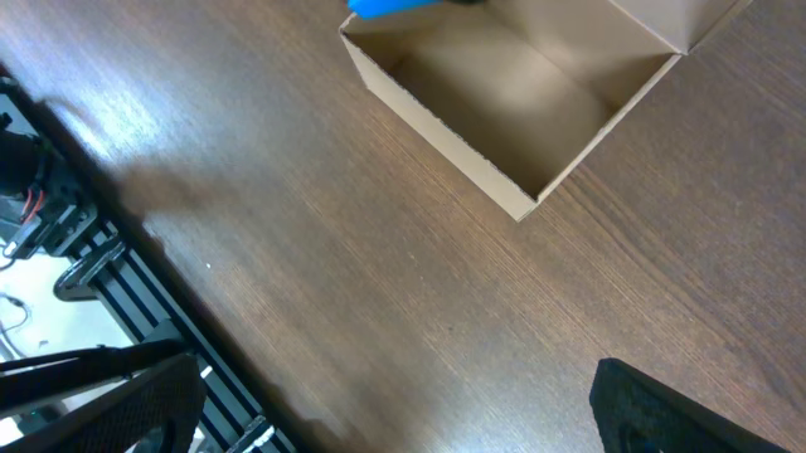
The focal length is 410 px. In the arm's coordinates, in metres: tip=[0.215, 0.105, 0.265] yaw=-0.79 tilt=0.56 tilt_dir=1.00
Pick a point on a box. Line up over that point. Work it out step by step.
Box: at (513, 77)
Going straight down, the gripper lands at: (440, 299)
Error right in the image ~ 0.068 m
Error up in the image ~ 0.205 m
Image right, in the arm's axes = (cos(yaw), sin(yaw)) = (cos(-0.79), sin(-0.79)) = (0.704, -0.710)
Image up, in the arm's axes = (-sin(yaw), cos(yaw)) = (0.710, 0.704)
Move = error right * image right + error up * image up = 0.068 * (0.704, -0.710) + 0.205 * (0.710, 0.704) = (0.193, 0.096) m
Goal = tip + move = (0.215, 0.105) + (0.193, 0.096) = (0.408, 0.201) m
Distance to move = sqrt(0.193**2 + 0.096**2) = 0.216 m
Lined up to begin with (within 0.02 m)? 0.216 >= 0.02, so no
